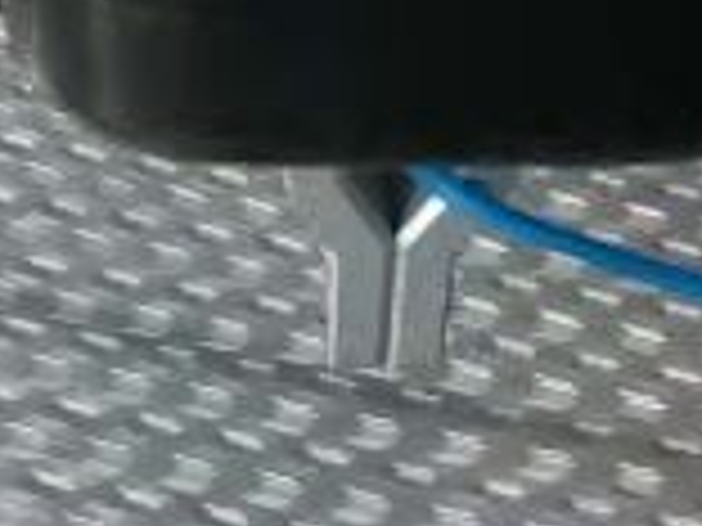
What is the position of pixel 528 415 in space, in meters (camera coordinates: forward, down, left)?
(0.328, 0.036, -0.042)

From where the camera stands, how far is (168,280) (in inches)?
13.65

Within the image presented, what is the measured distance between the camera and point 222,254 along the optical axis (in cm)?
35.3

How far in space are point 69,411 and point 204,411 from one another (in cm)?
3.2

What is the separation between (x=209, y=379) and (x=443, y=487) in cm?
6.2

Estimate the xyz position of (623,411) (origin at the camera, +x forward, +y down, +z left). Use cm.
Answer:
(33.2, 3.6, -6.5)

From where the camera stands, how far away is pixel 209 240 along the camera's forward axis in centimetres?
35.7

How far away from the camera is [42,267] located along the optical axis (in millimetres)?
350

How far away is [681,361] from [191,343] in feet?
0.394

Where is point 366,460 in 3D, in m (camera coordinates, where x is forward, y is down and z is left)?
(0.317, 0.046, -0.004)

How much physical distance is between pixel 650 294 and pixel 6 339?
162mm

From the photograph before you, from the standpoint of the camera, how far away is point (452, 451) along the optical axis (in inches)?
12.73

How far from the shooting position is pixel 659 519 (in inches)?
12.31

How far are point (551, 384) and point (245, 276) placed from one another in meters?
0.082

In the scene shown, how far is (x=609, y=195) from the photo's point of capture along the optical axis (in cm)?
37.2

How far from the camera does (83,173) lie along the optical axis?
36.9 centimetres

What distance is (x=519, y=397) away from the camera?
1.084 ft
